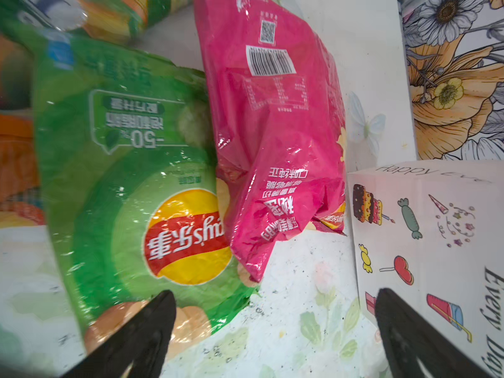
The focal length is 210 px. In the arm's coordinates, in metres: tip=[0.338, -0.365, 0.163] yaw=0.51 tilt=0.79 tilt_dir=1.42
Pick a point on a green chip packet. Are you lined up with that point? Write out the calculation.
Green chip packet: pixel (130, 196)
Spot straight below the gripper: (210, 260)
Gap right in the image ≈ -0.061 m
Gap up in the image ≈ 0.049 m
Image right, in the arm's axes = (cos(yaw), sin(yaw)) = (cos(0.51), sin(0.51)) = (0.873, 0.488)
Image up, in the arm's axes = (-sin(yaw), cos(yaw)) = (-0.488, 0.873)
Move = gap right × image right + gap up × image up = -0.061 × (0.873, 0.488) + 0.049 × (-0.488, 0.873) = (-0.077, 0.013) m
New position = tip + move = (0.338, -0.365) + (-0.077, 0.013) = (0.261, -0.352) m
Distance to move = √((-0.077)² + 0.013²) = 0.078 m
Lined up (within 0.02 m)? 0.078 ≥ 0.02, so no
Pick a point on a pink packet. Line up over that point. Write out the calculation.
Pink packet: pixel (277, 131)
Spot straight below the gripper: (210, 260)
Gap right in the image ≈ 0.030 m
Gap up in the image ≈ 0.095 m
Image right, in the arm's axes = (cos(yaw), sin(yaw)) = (cos(0.51), sin(0.51)) = (0.873, 0.488)
Image up, in the arm's axes = (-sin(yaw), cos(yaw)) = (-0.488, 0.873)
Move = gap right × image right + gap up × image up = 0.030 × (0.873, 0.488) + 0.095 × (-0.488, 0.873) = (-0.020, 0.098) m
New position = tip + move = (0.338, -0.365) + (-0.020, 0.098) = (0.318, -0.267) m
Distance to move = √((-0.020)² + 0.098²) = 0.100 m
Already lined up (within 0.02 m)? 0.100 ≥ 0.02, so no
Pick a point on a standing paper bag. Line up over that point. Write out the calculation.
Standing paper bag: pixel (473, 245)
Spot straight below the gripper: (210, 260)
Gap right in the image ≈ 0.183 m
Gap up in the image ≈ 0.011 m
Image right, in the arm's axes = (cos(yaw), sin(yaw)) = (cos(0.51), sin(0.51)) = (0.873, 0.488)
Image up, in the arm's axes = (-sin(yaw), cos(yaw)) = (-0.488, 0.873)
Move = gap right × image right + gap up × image up = 0.183 × (0.873, 0.488) + 0.011 × (-0.488, 0.873) = (0.154, 0.099) m
New position = tip + move = (0.338, -0.365) + (0.154, 0.099) = (0.492, -0.266) m
Distance to move = √(0.154² + 0.099²) = 0.183 m
Already lined up (within 0.02 m)? 0.183 ≥ 0.02, so no
